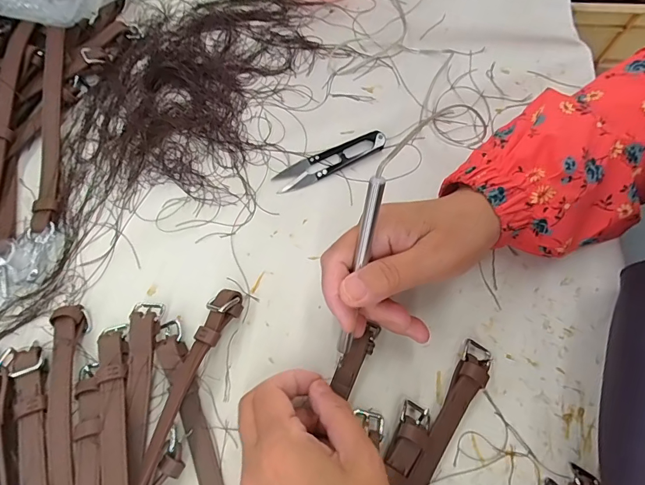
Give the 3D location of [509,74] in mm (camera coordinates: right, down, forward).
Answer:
(174, -156, 373)

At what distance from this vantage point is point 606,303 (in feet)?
0.97

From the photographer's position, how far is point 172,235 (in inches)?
13.08

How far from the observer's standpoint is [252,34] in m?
0.40

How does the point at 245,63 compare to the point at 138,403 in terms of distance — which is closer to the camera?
the point at 138,403

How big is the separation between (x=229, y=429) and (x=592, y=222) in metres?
0.29

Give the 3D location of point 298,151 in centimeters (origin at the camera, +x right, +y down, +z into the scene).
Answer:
(-2.1, -8.1, 35.3)

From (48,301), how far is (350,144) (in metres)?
0.28

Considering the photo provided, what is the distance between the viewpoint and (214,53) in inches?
15.40

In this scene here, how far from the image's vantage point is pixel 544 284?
0.31 meters

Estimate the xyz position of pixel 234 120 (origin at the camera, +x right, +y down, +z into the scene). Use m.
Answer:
(-0.082, -0.112, 0.369)

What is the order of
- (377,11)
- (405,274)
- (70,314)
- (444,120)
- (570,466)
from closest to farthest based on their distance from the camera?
(405,274)
(570,466)
(70,314)
(444,120)
(377,11)

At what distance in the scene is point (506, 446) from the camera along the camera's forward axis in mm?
266

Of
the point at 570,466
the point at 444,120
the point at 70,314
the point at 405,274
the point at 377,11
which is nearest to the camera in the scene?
the point at 405,274

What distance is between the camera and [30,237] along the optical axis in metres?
0.33

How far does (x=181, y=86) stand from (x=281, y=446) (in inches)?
12.98

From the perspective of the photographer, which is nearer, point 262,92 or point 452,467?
point 452,467

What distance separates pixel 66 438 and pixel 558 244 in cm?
35.3

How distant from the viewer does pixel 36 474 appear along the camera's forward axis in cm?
25.6

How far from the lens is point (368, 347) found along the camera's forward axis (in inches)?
11.19

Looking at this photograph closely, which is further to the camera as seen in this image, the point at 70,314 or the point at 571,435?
the point at 70,314

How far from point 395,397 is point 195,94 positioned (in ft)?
1.04

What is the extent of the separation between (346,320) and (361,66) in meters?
0.27
